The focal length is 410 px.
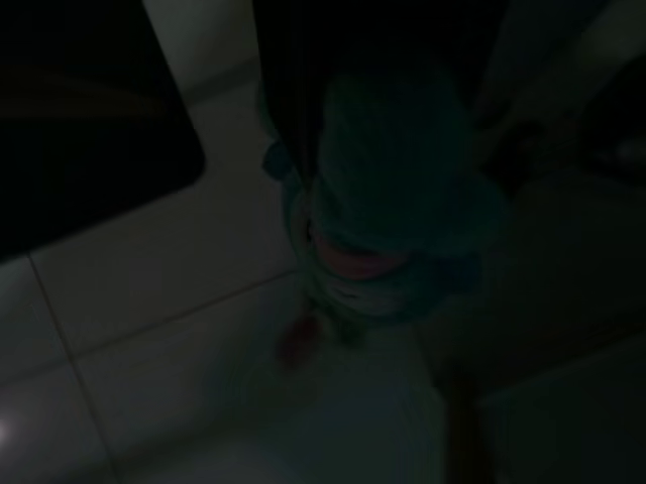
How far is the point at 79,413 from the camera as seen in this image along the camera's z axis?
0.689 meters

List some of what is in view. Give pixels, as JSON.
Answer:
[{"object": "teal plush key charm", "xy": [403, 171]}]

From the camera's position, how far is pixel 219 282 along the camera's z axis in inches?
26.29

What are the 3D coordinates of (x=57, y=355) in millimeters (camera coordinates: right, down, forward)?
(-451, 199, 690)

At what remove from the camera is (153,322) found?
2.216 ft

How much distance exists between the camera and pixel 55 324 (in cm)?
69.0

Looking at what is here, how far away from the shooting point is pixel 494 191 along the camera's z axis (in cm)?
6.8

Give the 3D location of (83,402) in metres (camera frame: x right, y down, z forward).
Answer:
(-0.406, 0.279, 0.689)

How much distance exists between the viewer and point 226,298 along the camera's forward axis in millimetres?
665

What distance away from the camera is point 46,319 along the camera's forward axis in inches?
27.19

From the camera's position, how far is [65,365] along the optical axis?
0.692 m
